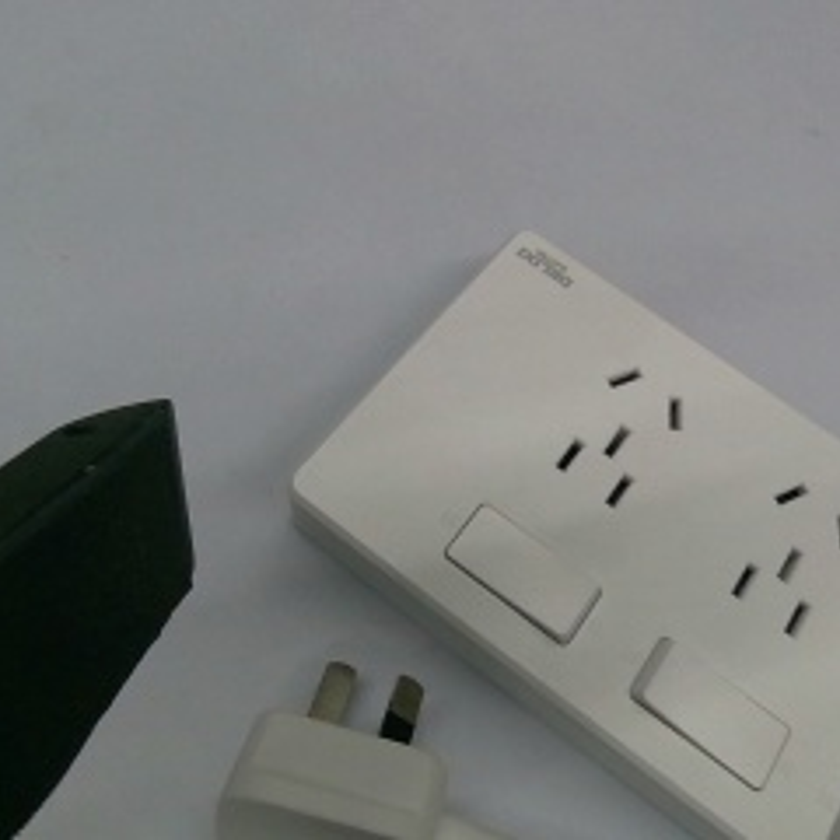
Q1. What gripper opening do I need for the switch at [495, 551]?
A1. about 12 millimetres

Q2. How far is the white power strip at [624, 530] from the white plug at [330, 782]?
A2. about 72 millimetres

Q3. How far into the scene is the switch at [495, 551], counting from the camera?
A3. about 149 millimetres

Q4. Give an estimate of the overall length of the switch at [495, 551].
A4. about 28 millimetres

